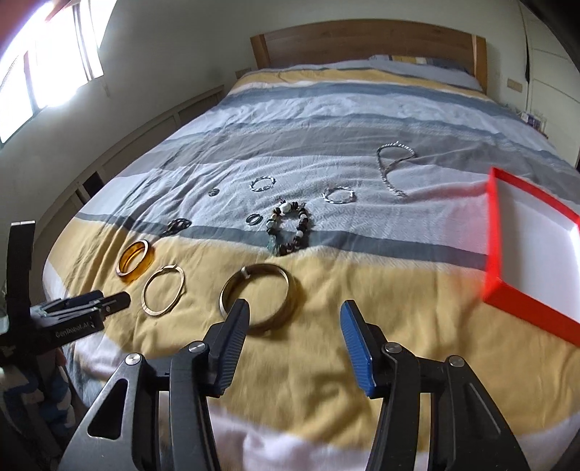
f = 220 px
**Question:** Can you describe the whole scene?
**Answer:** A bed with a striped cover in yellow, grey and white stands in a bedroom, with several bangles, bracelets and other small pieces of jewellery laid out on it. A red-edged container with a white interior is on the right side of the bed. Black robot grippers show at the bottom and left of the view, and a bright window is at the upper left.

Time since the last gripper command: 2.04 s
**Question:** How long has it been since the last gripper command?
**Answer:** It has been 2.04 s since the last gripper command.

**Question:** please estimate depth for the spot at pixel (372, 291)
In mm, please.
**Answer:** Its depth is about 185 millimetres.

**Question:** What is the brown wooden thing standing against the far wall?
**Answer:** It is the headboard of the bed.

**Question:** the depth at the spot at pixel (306, 375)? In mm, please.
**Answer:** Its depth is about 142 millimetres.

**Question:** What is the distance between the camera and the point at (145, 134)? In mm, please.
**Answer:** It's 1144 millimetres away.

**Question:** Between the striped duvet at (326, 120) and the spot at pixel (443, 404), which is at greater depth?
**Answer:** The striped duvet at (326, 120) is deeper.

